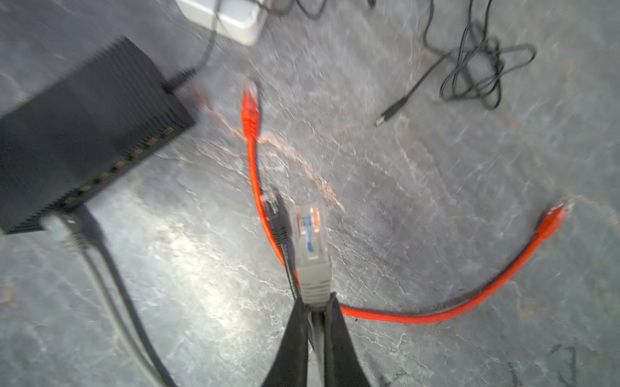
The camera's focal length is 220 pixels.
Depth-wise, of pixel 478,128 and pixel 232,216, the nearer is pixel 232,216.
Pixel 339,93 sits 8.1in from the camera.
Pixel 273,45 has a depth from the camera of 7.9in.
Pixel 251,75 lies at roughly 7.7in from the camera.
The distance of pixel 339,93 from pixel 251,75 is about 3.2in.
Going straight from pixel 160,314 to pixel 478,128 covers 13.4in.
